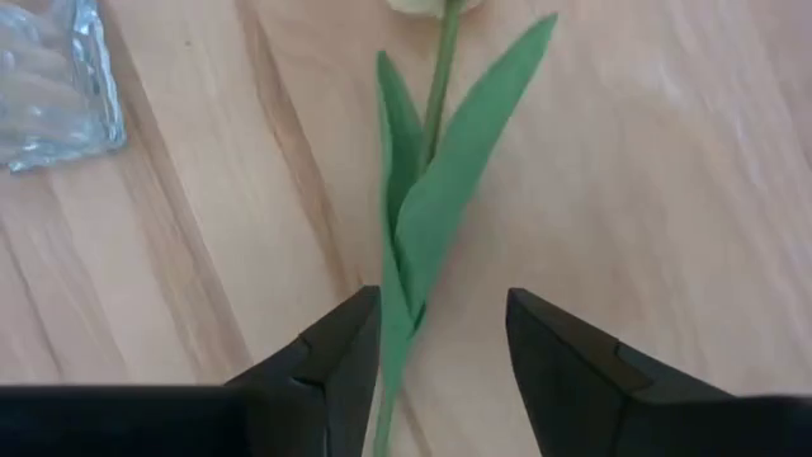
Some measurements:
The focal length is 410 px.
| fingertip offset to the green stem at pixel (449, 29) | Right 0.3 centimetres, up 7.0 centimetres and forward 5.0 centimetres |
